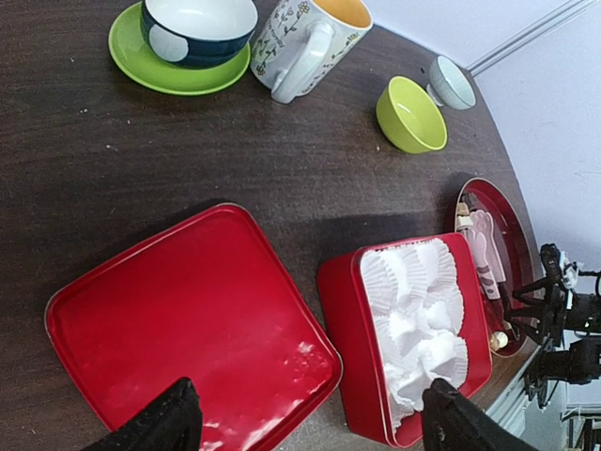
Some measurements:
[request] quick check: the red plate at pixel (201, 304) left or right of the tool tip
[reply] Left.
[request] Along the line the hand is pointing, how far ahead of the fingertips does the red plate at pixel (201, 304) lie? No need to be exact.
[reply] 12 centimetres.
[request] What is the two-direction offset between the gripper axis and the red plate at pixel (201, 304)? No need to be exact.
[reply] Left: 9 centimetres; down: 6 centimetres.
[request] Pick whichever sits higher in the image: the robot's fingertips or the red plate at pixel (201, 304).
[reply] The red plate at pixel (201, 304).
